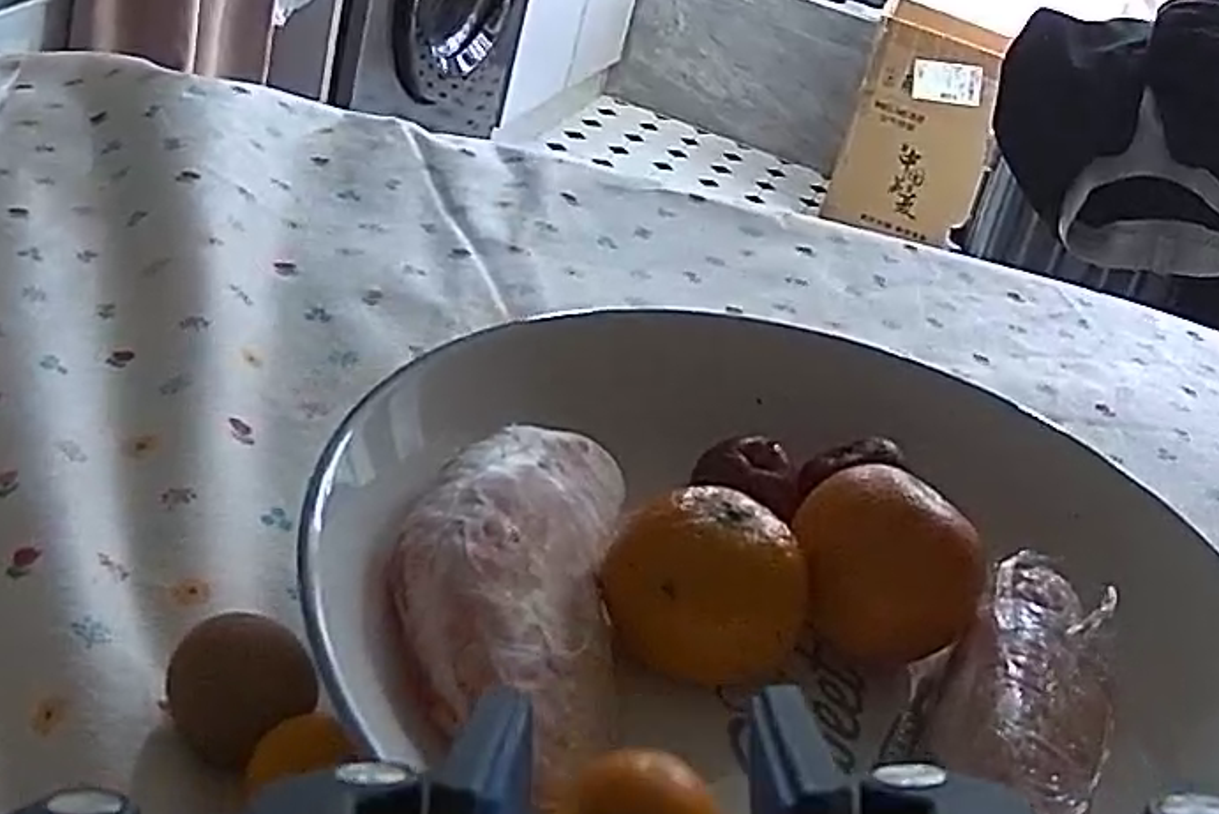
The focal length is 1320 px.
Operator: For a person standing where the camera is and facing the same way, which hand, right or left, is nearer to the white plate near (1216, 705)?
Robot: Right.
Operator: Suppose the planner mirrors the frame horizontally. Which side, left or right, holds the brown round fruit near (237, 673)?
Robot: Right.
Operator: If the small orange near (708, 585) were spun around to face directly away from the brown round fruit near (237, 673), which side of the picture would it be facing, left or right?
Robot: Right.
